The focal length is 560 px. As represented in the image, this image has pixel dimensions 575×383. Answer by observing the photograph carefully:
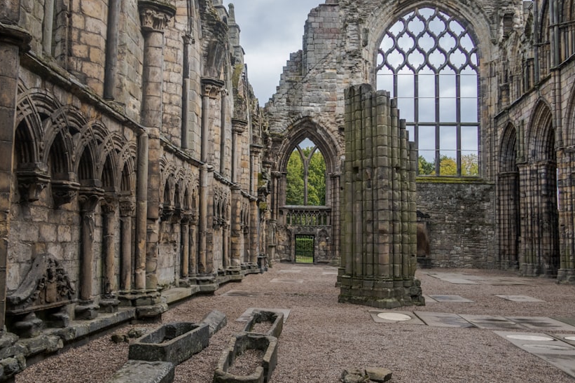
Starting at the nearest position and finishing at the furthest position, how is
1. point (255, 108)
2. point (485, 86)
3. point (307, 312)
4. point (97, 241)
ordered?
point (97, 241) → point (307, 312) → point (255, 108) → point (485, 86)

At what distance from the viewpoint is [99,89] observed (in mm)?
7818

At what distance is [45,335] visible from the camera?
5.53m

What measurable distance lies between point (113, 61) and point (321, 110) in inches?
883

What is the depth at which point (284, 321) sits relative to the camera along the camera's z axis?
887cm

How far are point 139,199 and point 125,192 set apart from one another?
0.39 meters

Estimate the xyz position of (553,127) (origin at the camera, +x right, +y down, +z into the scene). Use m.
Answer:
(10.22, -2.48, 22.09)

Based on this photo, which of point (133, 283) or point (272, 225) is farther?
point (272, 225)

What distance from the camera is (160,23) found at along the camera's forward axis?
968 cm

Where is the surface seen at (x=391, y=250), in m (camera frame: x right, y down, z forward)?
(2.14, 1.21, 11.72)

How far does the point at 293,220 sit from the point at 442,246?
797 cm

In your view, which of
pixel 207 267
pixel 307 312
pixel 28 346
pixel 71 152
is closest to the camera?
pixel 28 346

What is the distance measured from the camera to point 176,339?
17.9ft

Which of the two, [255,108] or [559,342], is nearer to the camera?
[559,342]

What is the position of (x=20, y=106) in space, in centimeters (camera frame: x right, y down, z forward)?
(-246, -78, 510)

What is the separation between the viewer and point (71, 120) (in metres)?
6.28

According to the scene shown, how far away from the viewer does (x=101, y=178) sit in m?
7.47

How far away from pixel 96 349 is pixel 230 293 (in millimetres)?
7800

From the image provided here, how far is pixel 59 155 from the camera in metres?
6.20

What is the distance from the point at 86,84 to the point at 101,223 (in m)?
1.88

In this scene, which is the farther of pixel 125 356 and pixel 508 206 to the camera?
pixel 508 206

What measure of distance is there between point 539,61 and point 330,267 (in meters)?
13.0

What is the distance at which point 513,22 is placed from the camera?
3026 cm
